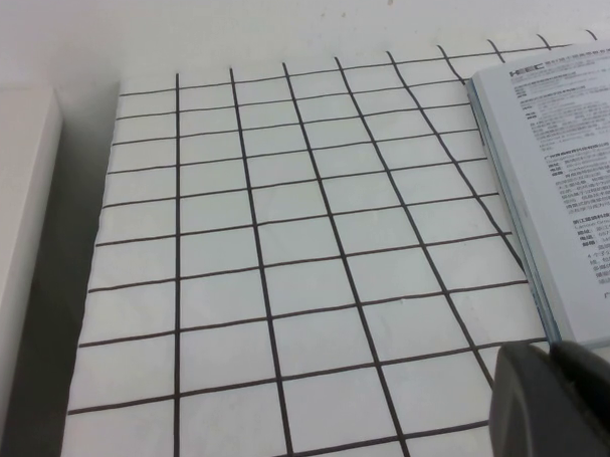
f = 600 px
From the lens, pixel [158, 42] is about 54.1 cm away.
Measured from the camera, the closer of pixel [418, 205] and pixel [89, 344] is pixel [89, 344].
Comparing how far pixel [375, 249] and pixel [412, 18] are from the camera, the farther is pixel [412, 18].
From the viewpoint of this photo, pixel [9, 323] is 36.7 cm away.
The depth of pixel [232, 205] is 42.6 cm.
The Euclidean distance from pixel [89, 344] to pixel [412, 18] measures 40.5 cm.
